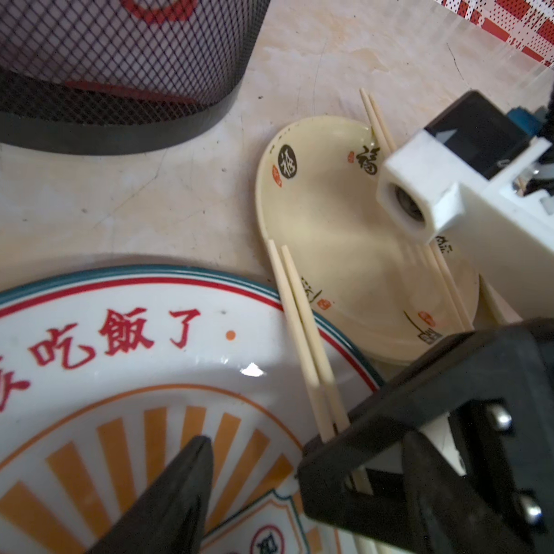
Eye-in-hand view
Q: Which direction along each gripper axis, and how far, to get the fingertips on the cream plate @ column 29, row 406?
(1) right 81 mm, up 15 mm, forward 2 mm
(2) left 81 mm, up 15 mm, forward 2 mm
A: 2
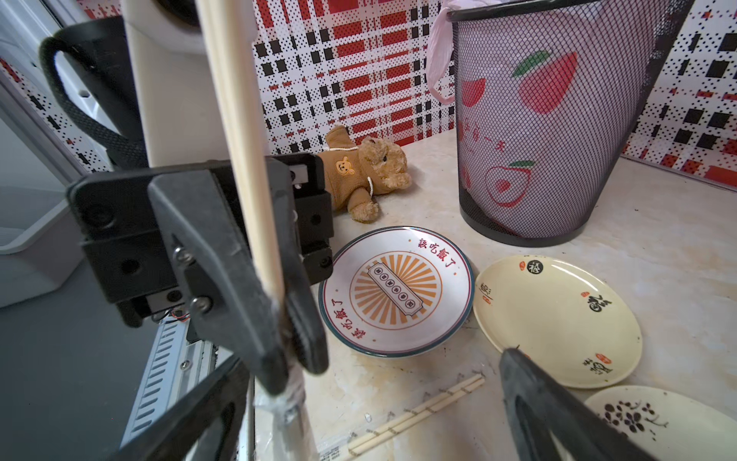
Q: Which direction along each gripper axis, and how far, to get the fingertips on the flowered plate @ column 648, row 421?
(1) right 223 mm, down 137 mm, forward 60 mm
(2) left 223 mm, down 137 mm, forward 60 mm
(3) right 223 mm, up 137 mm, forward 60 mm
(4) left 223 mm, up 137 mm, forward 60 mm
A: 1
